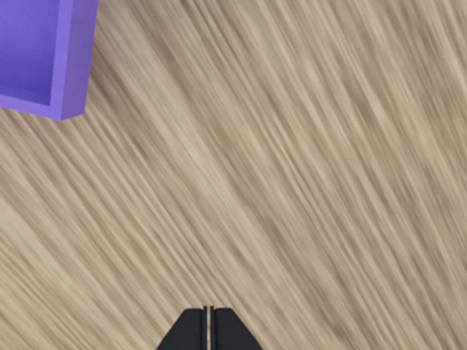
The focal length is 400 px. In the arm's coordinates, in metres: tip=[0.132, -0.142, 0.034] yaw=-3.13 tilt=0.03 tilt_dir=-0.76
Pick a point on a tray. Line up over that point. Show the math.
Tray: at (20, 30)
Going straight down, the gripper lands at: (210, 209)
Error right in the picture ≈ -0.097 m
Error up in the picture ≈ 0.097 m
Picture right, in the arm's axes = (cos(yaw), sin(yaw)) = (cos(-3.13), sin(-3.13)) = (-1.000, -0.012)
Picture up, in the arm's axes = (-sin(yaw), cos(yaw)) = (0.012, -1.000)
Move = error right × picture right + error up × picture up = -0.097 × (-1.000, -0.012) + 0.097 × (0.012, -1.000) = (0.098, -0.096) m
Goal = tip + move = (0.132, -0.142) + (0.098, -0.096) = (0.230, -0.238) m
Distance to move = √(0.098² + (-0.096)²) = 0.137 m
Lined up before the move (within 0.02 m)? 0.137 ≥ 0.02, so no
